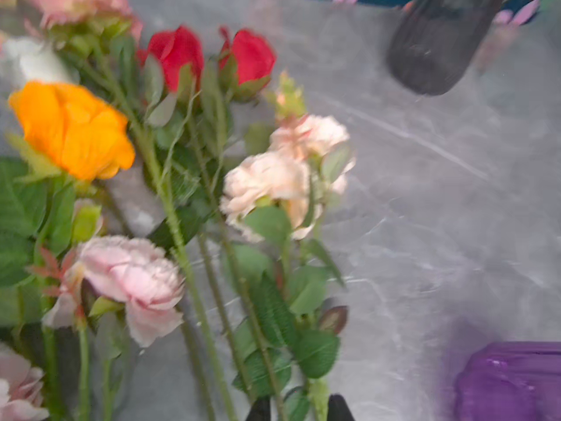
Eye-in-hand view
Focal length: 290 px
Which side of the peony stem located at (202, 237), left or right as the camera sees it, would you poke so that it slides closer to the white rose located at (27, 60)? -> right
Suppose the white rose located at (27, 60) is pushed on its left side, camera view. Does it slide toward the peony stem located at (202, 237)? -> yes
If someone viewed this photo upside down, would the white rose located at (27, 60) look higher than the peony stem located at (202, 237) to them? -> no
